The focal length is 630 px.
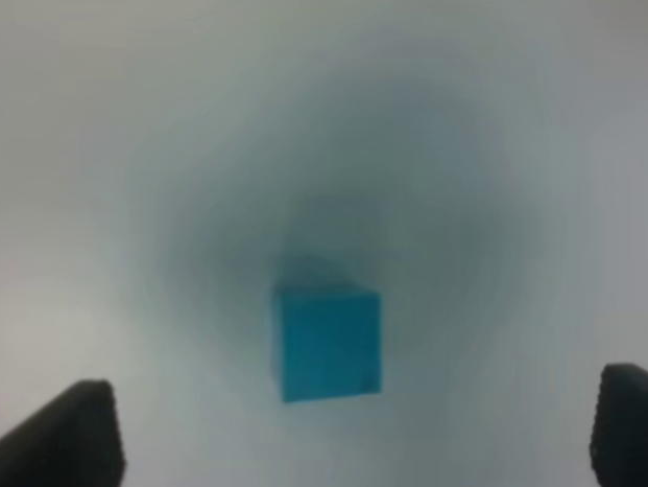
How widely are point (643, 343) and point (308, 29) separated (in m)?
0.211

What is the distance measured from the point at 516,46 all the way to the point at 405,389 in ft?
0.533

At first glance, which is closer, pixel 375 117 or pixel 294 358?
pixel 294 358

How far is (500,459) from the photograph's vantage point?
0.936 feet

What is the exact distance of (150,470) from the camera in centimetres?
25.9

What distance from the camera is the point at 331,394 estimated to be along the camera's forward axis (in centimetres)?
23.7

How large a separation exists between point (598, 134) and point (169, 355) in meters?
0.217

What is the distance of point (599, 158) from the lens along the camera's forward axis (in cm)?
29.5

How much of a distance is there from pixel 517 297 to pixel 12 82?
23.2 centimetres

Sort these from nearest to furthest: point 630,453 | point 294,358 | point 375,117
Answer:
point 630,453
point 294,358
point 375,117

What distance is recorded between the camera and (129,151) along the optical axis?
26.0 cm

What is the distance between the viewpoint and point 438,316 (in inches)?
11.08

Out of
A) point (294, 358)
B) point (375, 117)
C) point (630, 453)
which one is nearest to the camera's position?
point (630, 453)

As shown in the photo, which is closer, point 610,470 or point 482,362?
point 610,470

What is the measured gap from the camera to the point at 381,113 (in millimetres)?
278

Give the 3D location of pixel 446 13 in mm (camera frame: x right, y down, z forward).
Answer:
(55, -103, 283)

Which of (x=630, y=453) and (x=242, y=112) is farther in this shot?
(x=242, y=112)

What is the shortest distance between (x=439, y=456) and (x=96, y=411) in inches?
8.08

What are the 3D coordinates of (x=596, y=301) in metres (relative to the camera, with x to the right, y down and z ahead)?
(0.126, 0.027, 0.294)

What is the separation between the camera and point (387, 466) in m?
0.277

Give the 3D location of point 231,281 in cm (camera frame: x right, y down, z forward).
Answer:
(-3.9, 1.6, 26.6)

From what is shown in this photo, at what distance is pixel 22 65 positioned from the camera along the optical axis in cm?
25.4

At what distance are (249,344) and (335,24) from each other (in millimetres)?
143
